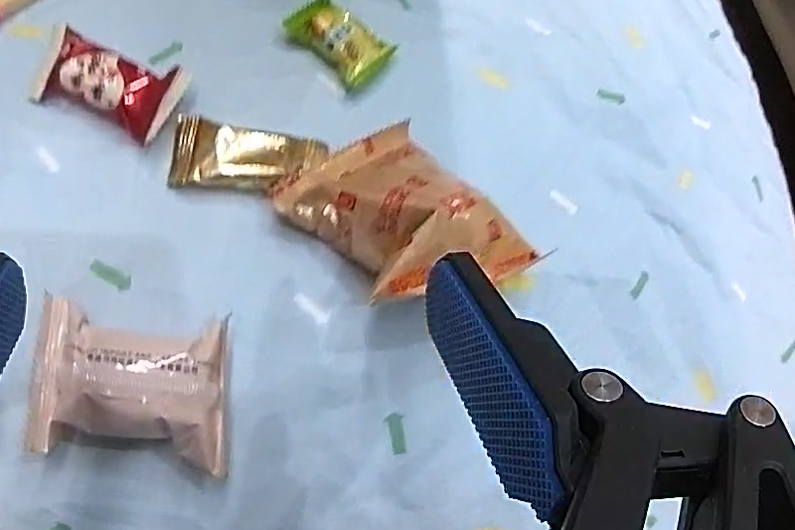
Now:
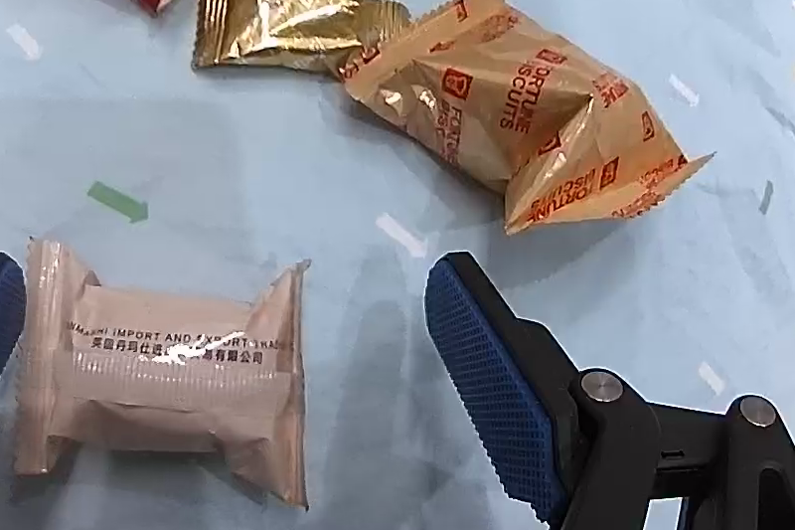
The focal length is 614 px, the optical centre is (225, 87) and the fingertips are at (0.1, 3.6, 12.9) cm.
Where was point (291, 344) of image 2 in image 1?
[219, 366]
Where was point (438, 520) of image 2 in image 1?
[337, 514]
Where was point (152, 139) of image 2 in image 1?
[135, 232]
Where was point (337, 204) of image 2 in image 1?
[264, 283]
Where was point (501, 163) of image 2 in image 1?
[380, 257]
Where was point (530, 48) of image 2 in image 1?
[405, 175]
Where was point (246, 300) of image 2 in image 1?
[192, 338]
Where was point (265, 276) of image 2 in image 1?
[209, 329]
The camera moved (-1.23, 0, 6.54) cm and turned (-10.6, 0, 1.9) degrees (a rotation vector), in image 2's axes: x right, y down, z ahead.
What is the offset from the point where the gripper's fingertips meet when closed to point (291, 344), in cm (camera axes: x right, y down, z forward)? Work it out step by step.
Match in image 1: (219, 366)
Lens distortion: too large to triangulate
Depth ≈ 11.0 cm
Right of the camera ≈ 1.3 cm
Down from the camera ≈ 4.9 cm
Offset = (right, down, depth) - fingertips = (1.3, 4.9, 11.0) - (0.1, 3.6, 12.9) = (1.2, 1.3, -1.9) cm
Would closing now pinch that exact spot? yes
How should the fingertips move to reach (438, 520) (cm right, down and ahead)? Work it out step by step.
Match in image 1: (337, 514)
Lens distortion: large, but it mostly cancels out here
Corrected for the turn = (337, 514) rotated by (10.6, 0, -1.9) degrees = (337, 360)
Disparity in y = 360 - 520 = -160 px
Pixels from centre = 360 - 87 = 273 px
Depth = (focal length * move down - pixels from centre * move ahead) / disparity = (614 * 0 - 273 * 6.54) / (-160) = (0 - 1785.42) / (-160) = -1785.42 / (-160) = 11.2 cm
Right of the camera ≈ 5.0 cm
Down from the camera ≈ 10.2 cm
Offset = (right, down, depth) - fingertips = (5.0, 10.2, 11.2) - (0.1, 3.6, 12.9) = (4.9, 6.6, -1.7) cm
Would closing now pinch that exact spot? no
